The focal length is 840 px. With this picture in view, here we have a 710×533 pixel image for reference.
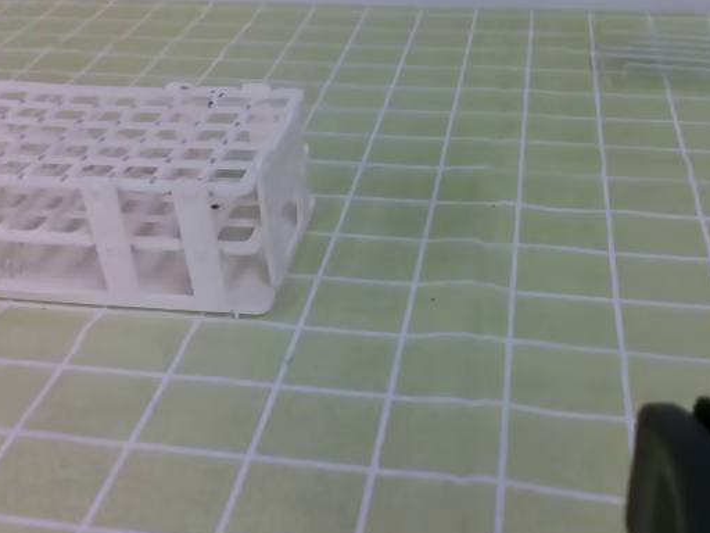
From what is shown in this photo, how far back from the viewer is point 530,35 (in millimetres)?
681

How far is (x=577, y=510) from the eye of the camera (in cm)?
28.7

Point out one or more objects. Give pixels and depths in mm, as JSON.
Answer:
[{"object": "holder", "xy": [122, 156], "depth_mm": 382}]

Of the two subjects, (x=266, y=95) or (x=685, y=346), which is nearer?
(x=685, y=346)

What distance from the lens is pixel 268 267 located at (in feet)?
1.273

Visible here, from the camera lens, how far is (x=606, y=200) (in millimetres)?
462

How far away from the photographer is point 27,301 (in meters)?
0.403

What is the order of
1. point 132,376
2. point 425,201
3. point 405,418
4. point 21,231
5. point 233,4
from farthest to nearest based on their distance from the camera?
point 233,4, point 425,201, point 21,231, point 132,376, point 405,418

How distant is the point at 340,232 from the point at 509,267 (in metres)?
0.092

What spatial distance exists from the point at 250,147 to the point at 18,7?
1.696 ft

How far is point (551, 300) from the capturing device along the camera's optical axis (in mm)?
388

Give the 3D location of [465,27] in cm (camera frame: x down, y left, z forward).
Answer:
(-19.7, -9.1, 70.2)

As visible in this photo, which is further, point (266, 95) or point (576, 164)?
point (576, 164)

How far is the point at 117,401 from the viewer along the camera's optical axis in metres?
0.342

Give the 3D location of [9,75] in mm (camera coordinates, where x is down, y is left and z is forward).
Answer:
(-143, 259, 647)

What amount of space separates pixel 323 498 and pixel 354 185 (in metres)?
0.232

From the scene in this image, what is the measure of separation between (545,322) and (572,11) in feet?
1.429

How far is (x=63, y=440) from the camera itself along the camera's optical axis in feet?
1.068
